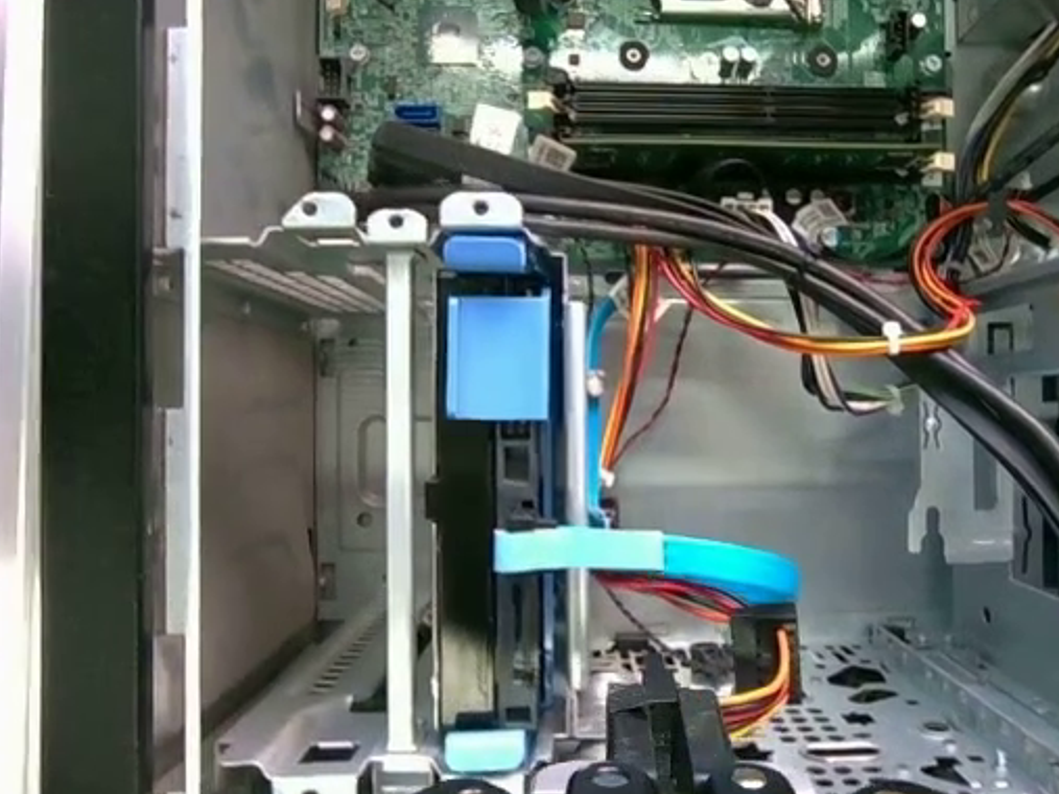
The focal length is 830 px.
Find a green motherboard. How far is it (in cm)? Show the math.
Location: (427, 32)
Opposite edges: (324, 74), (947, 74)
Size in the image = 947 - 324 = 623 px
Real size: about 24.2 cm
Depth = focal length * real size / size in the image = 830 * 24.2 / 623 = 32.2 cm
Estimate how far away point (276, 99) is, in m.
0.272
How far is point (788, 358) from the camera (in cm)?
34.1
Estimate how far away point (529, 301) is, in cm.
17.8
